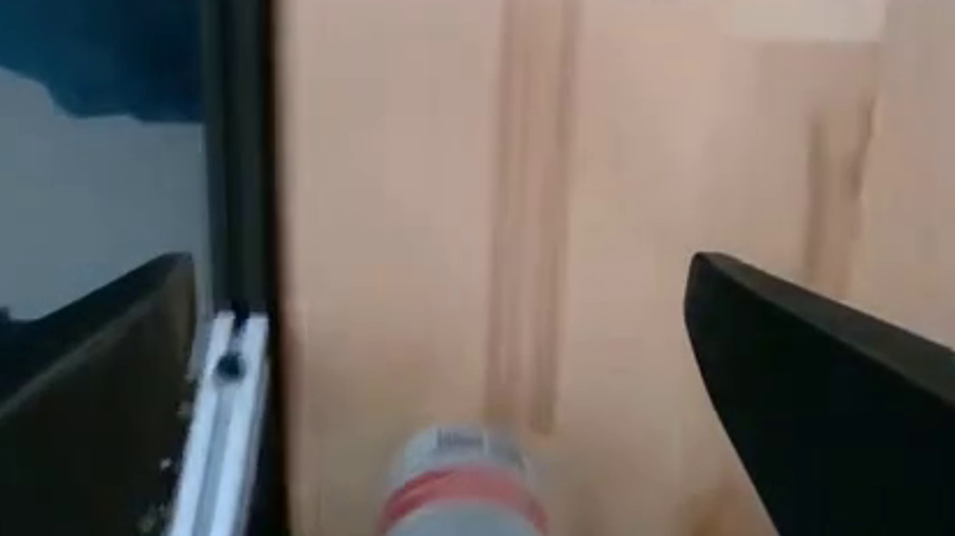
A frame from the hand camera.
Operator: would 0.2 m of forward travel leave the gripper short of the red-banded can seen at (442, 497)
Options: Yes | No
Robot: No
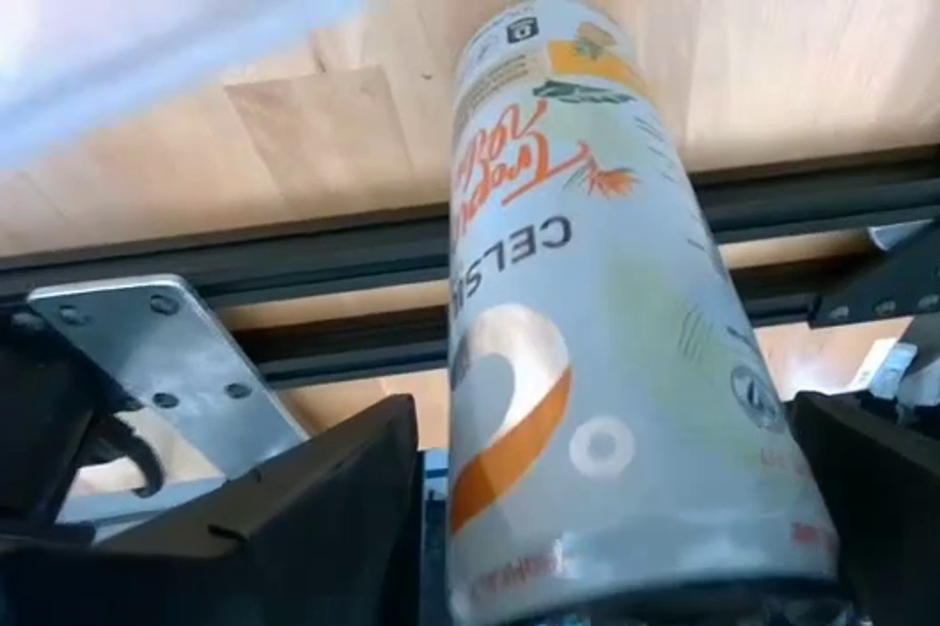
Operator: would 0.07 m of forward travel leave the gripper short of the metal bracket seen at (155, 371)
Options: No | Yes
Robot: Yes
